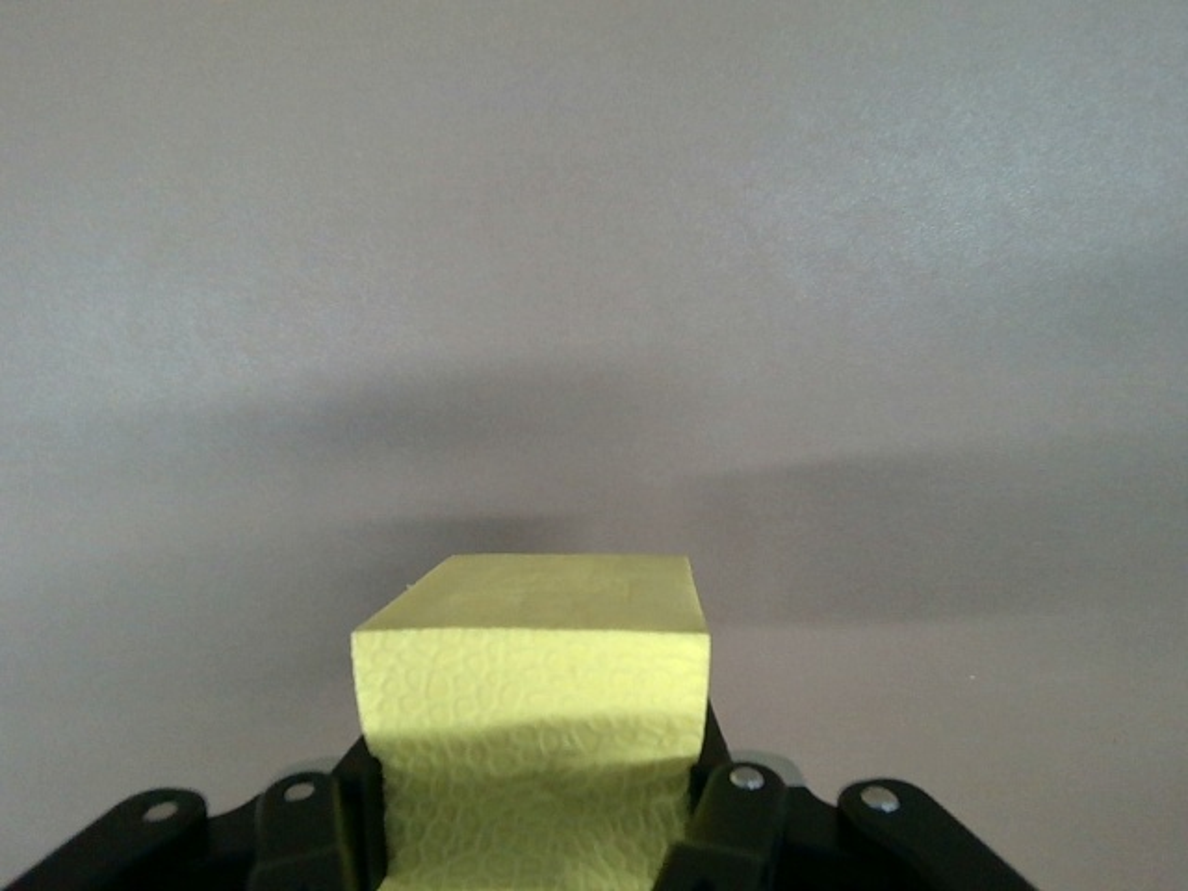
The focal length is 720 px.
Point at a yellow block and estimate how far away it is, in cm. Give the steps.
Pixel: (533, 687)
Edges: (362, 723), (702, 723)
Size in the image = 702 - 362 = 340 px
True size ≈ 5.9 cm
Depth = focal length * true size / size in the image = 720 * 5.9 / 340 = 12.5 cm
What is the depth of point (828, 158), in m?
0.251
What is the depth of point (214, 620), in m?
0.314
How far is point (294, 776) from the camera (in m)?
0.115
